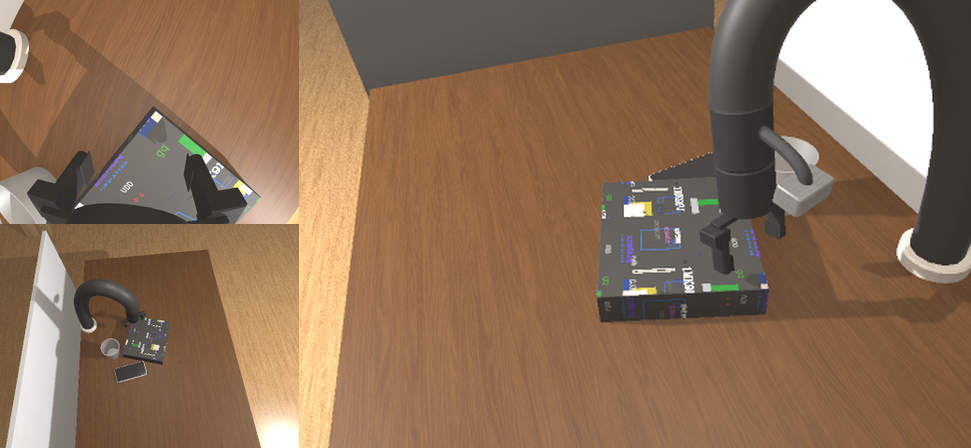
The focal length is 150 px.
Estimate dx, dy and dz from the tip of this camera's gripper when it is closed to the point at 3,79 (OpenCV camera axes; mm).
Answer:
(-214, -95, 32)

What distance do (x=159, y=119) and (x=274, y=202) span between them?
0.339m

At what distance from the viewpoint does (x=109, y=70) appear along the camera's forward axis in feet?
0.588

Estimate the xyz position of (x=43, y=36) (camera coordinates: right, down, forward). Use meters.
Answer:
(-0.157, -0.112, 0.170)

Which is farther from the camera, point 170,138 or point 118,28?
point 118,28

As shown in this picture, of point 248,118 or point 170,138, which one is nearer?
point 170,138

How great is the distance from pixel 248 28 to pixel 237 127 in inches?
5.97

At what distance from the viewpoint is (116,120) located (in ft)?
0.613

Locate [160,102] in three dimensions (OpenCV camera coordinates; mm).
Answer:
(13, -12, 185)

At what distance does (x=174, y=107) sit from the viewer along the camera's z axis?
186 millimetres

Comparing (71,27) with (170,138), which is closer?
(170,138)

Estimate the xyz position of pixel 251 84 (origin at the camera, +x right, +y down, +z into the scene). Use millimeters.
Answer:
(147, -40, 184)

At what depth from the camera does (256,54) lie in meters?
0.179

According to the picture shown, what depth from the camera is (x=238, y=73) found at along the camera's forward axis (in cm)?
18.3

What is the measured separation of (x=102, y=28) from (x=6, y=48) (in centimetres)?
14.4

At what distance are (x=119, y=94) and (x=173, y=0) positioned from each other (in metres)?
0.150

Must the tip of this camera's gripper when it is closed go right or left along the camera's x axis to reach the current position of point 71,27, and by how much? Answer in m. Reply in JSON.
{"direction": "left", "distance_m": 0.098}

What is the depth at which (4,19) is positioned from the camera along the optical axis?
219 millimetres

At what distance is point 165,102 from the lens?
185 mm

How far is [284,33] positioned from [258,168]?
249mm

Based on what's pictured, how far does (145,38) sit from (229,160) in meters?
0.206

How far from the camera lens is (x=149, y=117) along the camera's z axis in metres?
0.139

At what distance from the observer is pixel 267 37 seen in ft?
0.577

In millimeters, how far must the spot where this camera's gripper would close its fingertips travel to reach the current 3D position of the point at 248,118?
171
